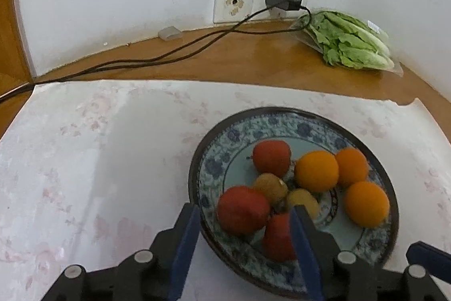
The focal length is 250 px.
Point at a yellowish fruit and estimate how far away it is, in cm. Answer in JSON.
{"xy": [300, 196], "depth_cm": 16.5}
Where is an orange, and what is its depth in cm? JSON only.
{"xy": [316, 169], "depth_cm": 17.8}
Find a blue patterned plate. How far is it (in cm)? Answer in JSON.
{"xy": [220, 165], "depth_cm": 19.3}
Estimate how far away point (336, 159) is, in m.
0.195
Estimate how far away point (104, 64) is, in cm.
28.2
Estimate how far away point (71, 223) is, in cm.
14.1
